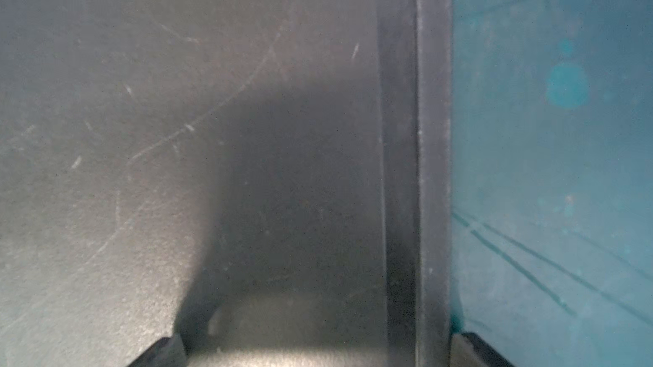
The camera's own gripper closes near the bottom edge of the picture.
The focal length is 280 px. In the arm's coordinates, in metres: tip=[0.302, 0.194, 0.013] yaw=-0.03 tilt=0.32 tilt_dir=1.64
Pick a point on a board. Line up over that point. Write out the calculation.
Board: at (81, 175)
Spot straight below the gripper: (309, 357)
Error right in the image ≈ -0.073 m
Error up in the image ≈ 0.058 m
Image right, in the arm's axes = (cos(yaw), sin(yaw)) = (cos(-0.03), sin(-0.03)) = (1.000, -0.030)
Image up, in the arm's axes = (-sin(yaw), cos(yaw)) = (0.030, 1.000)
Move = error right * image right + error up * image up = -0.073 * (1.000, -0.030) + 0.058 * (0.030, 1.000) = (-0.071, 0.060) m
Goal = tip + move = (0.302, 0.194) + (-0.071, 0.060) = (0.231, 0.254) m
Length of the move = sqrt((-0.071)^2 + 0.060^2) = 0.093 m
Lined up before moving (within 0.02 m)? 0.093 >= 0.02, so no
